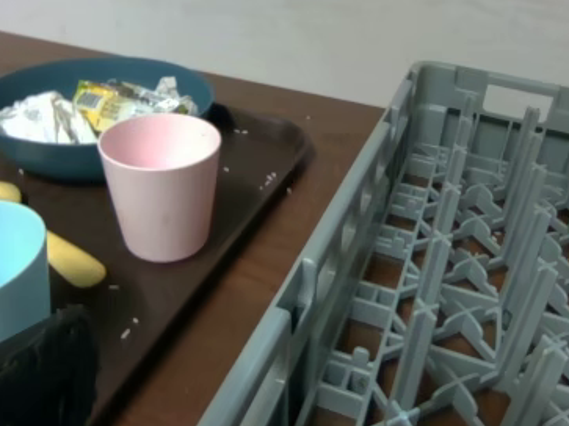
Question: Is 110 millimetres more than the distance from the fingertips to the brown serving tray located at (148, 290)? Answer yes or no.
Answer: no

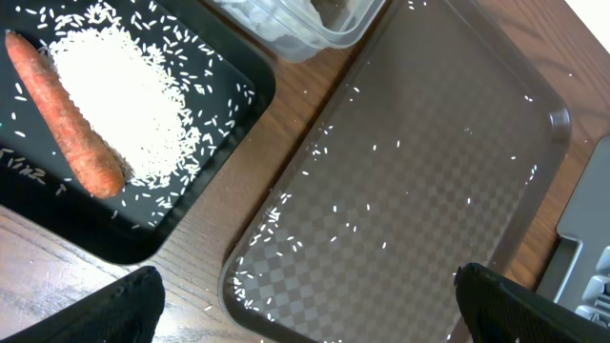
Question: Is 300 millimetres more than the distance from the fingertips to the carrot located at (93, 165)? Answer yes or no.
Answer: yes

